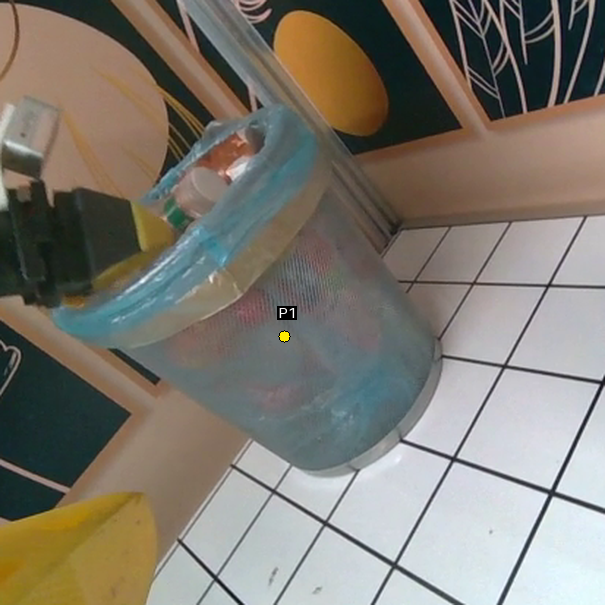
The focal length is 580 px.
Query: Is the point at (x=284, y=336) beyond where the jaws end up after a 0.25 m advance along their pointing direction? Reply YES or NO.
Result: YES.
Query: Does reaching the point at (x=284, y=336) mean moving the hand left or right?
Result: Left.
